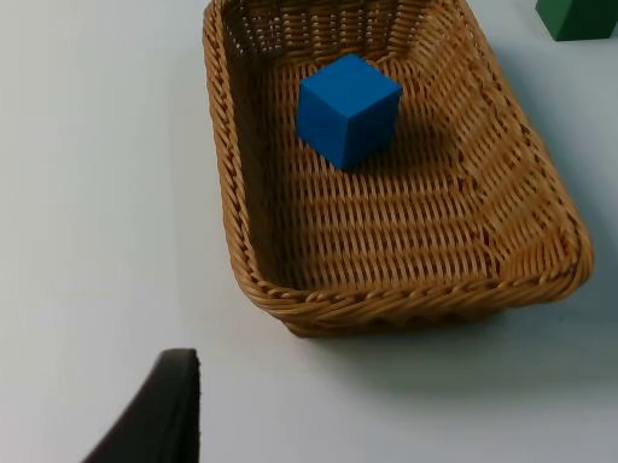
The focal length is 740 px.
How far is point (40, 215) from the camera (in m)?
0.508
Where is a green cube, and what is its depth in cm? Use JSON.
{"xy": [576, 5], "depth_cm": 60.8}
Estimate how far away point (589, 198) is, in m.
0.520
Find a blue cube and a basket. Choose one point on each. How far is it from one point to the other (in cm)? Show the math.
Blue cube: pixel (348, 101), depth ≈ 49.0 cm
Basket: pixel (455, 224), depth ≈ 49.1 cm
Gap across the image ≈ 10.8 cm
Depth gap = 49.1 - 49.0 = 0.1 cm
Straight-line distance = √(gap across the image² + depth gap²) = √(10.8² + 0.1²) = 10.8 cm
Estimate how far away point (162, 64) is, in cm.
61.6
